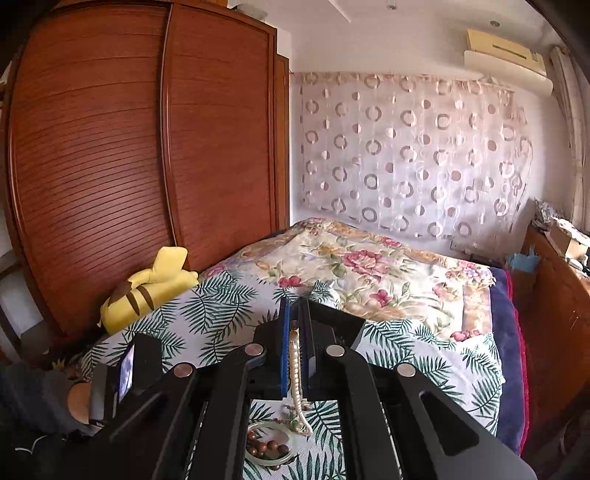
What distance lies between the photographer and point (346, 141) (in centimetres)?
190.6

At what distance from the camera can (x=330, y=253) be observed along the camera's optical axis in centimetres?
123.6

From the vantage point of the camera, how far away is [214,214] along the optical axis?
1.086 metres

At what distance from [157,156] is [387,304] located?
112.9 centimetres

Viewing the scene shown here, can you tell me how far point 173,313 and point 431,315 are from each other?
0.879 m

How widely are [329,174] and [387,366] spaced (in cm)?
205.9

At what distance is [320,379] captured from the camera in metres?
0.071

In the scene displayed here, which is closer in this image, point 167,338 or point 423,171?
point 167,338

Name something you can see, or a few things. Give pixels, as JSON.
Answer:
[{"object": "cream bead necklace", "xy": [295, 366]}]

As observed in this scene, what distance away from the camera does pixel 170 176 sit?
81.8cm

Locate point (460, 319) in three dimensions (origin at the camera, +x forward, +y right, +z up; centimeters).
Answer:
(70.9, 67.7, -28.4)

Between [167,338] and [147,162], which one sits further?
[147,162]

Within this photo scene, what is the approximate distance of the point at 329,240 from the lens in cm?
136.4

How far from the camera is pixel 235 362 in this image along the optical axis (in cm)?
7.2

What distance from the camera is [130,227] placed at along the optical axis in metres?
0.755

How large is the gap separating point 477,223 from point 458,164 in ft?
1.743

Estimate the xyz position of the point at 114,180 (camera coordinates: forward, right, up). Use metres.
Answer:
(0.641, -0.686, 0.265)
